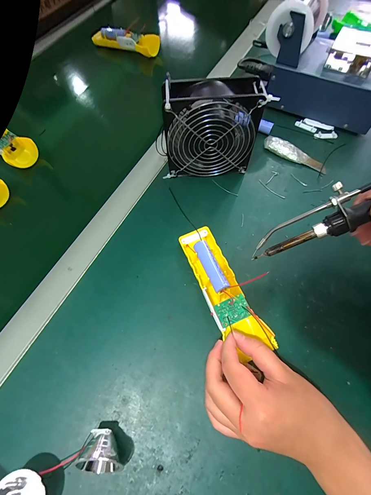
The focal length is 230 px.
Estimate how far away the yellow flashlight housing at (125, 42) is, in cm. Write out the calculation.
Edges: (92, 35), (159, 49)
Real size ≈ 15.6 cm
Size in the image = √((159 − 92)² + (49 − 35)²) = 68 px
Depth = focal length × real size / size in the image = 230 × 15.6 / 68 = 52.8 cm
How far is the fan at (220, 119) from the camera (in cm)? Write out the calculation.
Edges: (162, 99), (279, 99)
Real size ≈ 16.2 cm
Size in the image = 279 − 162 = 117 px
Depth = focal length × real size / size in the image = 230 × 16.2 / 117 = 31.8 cm
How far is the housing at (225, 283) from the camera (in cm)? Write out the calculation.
Edges: (197, 228), (272, 350)
Real size ≈ 17.0 cm
Size in the image = √((272 − 197)² + (350 − 228)²) = 143 px
Depth = focal length × real size / size in the image = 230 × 17.0 / 143 = 27.3 cm
